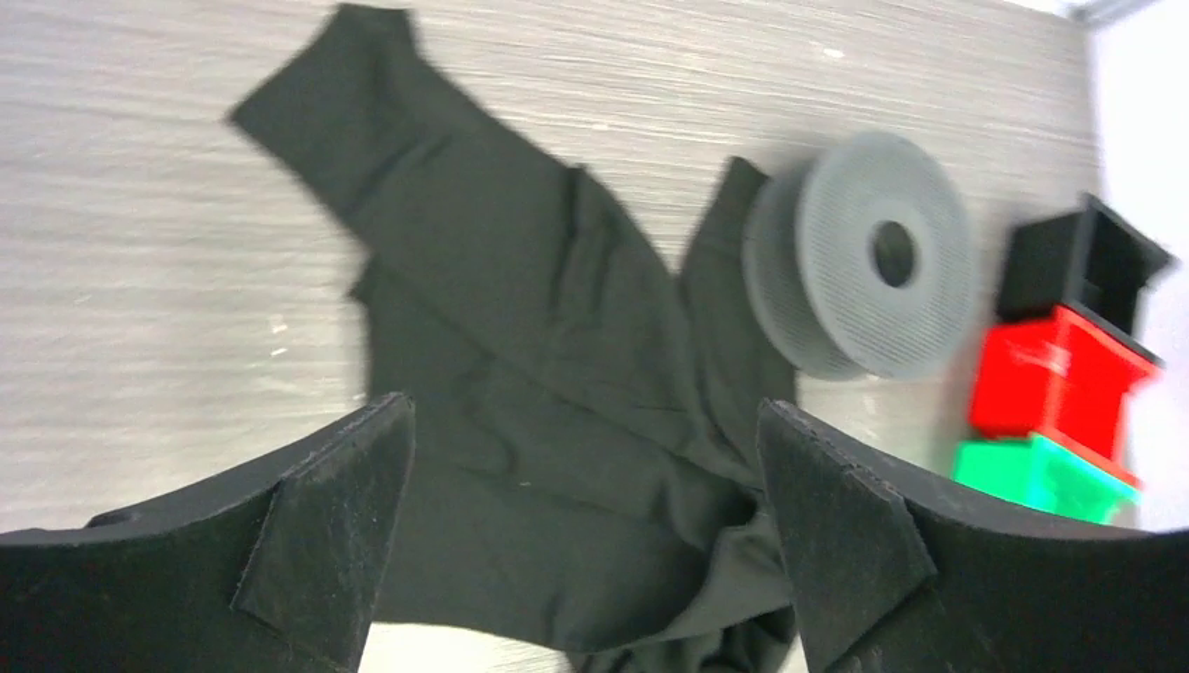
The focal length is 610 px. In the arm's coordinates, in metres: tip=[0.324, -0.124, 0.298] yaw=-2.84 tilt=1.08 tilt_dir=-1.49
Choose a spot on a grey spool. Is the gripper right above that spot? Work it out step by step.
Grey spool: pixel (860, 267)
Where the gripper would land: (438, 429)
Error right in the image ≈ 0.300 m
Error up in the image ≈ 0.121 m
Image right, in the arm's axes = (cos(yaw), sin(yaw)) = (cos(-2.84), sin(-2.84)) = (-0.955, -0.297)
Image up, in the arm's axes = (-sin(yaw), cos(yaw)) = (0.297, -0.955)
Move = error right × image right + error up × image up = 0.300 × (-0.955, -0.297) + 0.121 × (0.297, -0.955) = (-0.251, -0.205) m
Target = tip + move = (0.324, -0.124) + (-0.251, -0.205) = (0.073, -0.329) m
Distance to move = √((-0.251)² + (-0.205)²) = 0.324 m
Lined up (within 0.02 m)? 0.324 ≥ 0.02, so no
